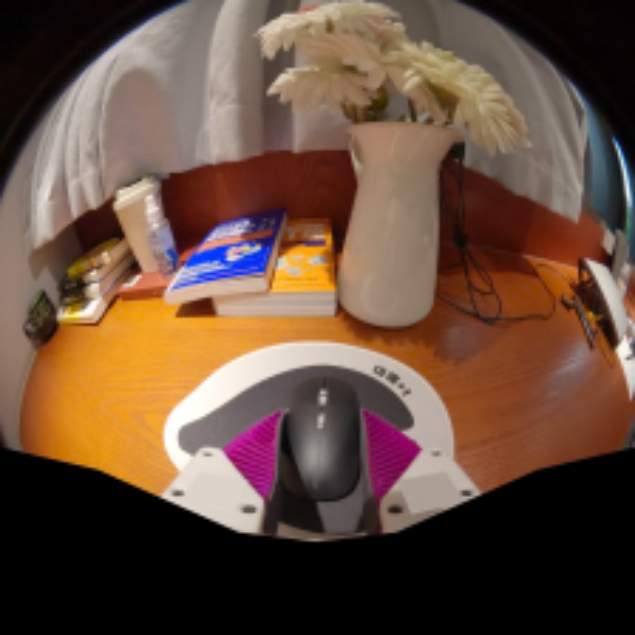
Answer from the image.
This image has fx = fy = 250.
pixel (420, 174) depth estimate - 19.4 cm
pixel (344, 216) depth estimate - 44.5 cm
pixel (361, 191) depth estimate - 23.7 cm
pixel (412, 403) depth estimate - 21.5 cm
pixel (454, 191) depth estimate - 36.1 cm
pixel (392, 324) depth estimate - 28.3 cm
